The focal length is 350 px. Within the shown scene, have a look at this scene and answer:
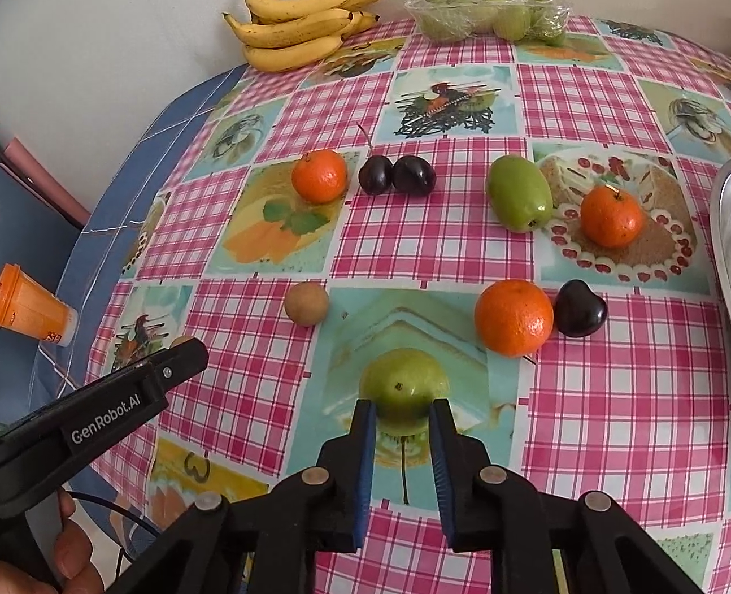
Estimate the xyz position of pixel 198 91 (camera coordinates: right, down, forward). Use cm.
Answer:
(-34.3, -41.3, 54.7)

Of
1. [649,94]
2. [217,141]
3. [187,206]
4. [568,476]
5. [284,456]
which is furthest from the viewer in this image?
[217,141]

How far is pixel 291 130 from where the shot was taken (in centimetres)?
31.9

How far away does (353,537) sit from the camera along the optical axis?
6.1cm

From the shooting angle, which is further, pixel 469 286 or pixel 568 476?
pixel 469 286

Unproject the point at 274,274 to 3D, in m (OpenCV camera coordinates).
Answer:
(-0.064, -0.016, 0.236)

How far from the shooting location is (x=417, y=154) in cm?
24.1

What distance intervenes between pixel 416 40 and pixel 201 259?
35.5 centimetres

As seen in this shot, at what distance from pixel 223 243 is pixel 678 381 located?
32.9 centimetres

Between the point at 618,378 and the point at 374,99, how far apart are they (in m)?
0.30

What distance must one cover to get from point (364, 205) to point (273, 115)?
0.21 metres

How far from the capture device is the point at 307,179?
22.7cm

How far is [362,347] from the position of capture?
0.19 m

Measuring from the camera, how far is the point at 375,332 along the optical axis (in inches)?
7.45

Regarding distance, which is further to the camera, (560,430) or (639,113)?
(639,113)

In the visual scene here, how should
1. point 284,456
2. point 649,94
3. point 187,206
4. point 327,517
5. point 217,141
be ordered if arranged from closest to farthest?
point 327,517 → point 284,456 → point 649,94 → point 187,206 → point 217,141

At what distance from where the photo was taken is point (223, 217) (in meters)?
0.29

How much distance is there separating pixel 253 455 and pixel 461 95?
1.047 ft

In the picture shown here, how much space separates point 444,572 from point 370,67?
438 mm

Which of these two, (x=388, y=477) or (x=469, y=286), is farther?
(x=469, y=286)

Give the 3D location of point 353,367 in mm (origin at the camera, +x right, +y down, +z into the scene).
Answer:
(-6, 38, 185)

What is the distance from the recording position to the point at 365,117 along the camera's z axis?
0.934 feet

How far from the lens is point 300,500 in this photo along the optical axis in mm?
68
